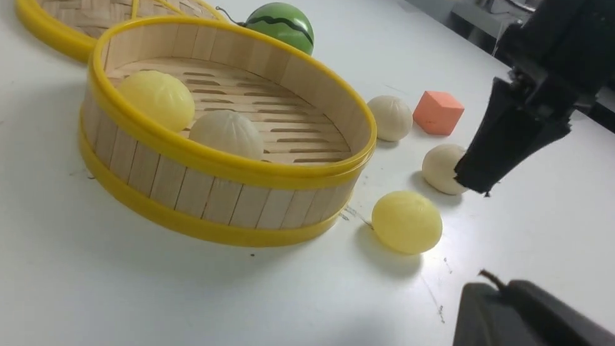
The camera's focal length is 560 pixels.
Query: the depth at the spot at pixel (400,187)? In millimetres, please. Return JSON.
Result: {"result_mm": 517}
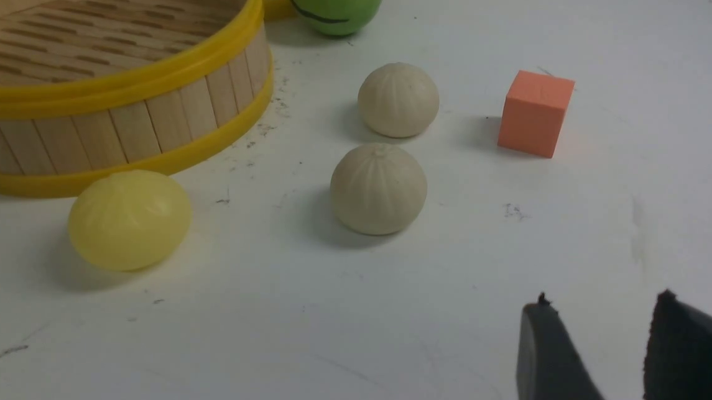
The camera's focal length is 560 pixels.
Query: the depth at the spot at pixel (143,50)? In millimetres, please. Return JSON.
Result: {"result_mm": 392}
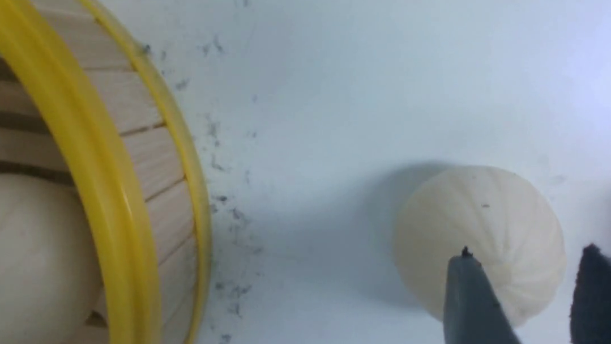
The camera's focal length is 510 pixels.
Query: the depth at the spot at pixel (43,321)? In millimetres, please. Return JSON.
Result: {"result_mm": 134}
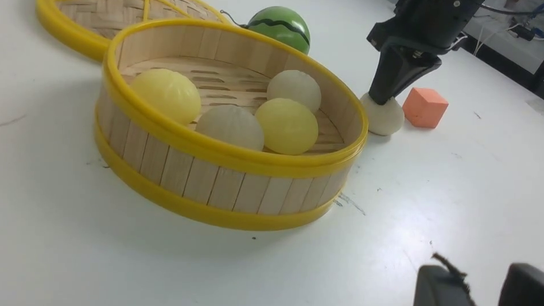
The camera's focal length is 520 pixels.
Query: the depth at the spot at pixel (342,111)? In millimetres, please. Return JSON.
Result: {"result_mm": 484}
